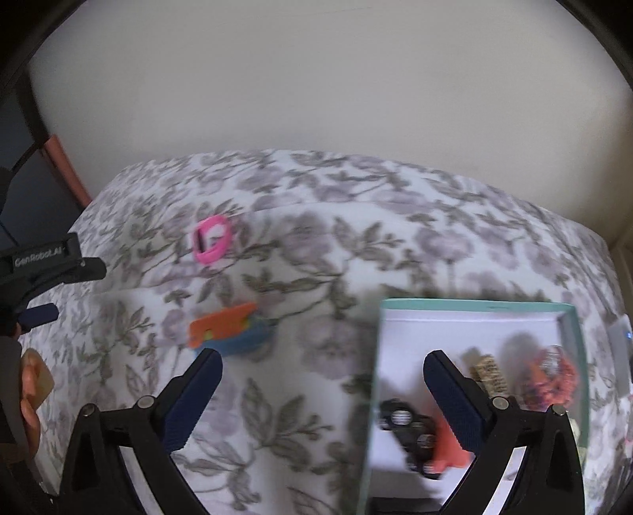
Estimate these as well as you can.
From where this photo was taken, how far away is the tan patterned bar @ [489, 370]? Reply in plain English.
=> The tan patterned bar @ [489, 370] sits 152 millimeters from the camera.
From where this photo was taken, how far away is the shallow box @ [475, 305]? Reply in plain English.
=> The shallow box @ [475, 305] sits 176 millimeters from the camera.
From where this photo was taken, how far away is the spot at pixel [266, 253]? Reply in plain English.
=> The spot at pixel [266, 253] sits 259 millimeters from the camera.
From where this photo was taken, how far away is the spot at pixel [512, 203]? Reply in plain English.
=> The spot at pixel [512, 203] sits 271 millimeters from the camera.
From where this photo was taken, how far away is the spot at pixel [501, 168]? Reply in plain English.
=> The spot at pixel [501, 168] sits 279 millimeters from the camera.
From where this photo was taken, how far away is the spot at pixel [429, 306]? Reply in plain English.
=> The spot at pixel [429, 306] sits 184 millimeters from the camera.
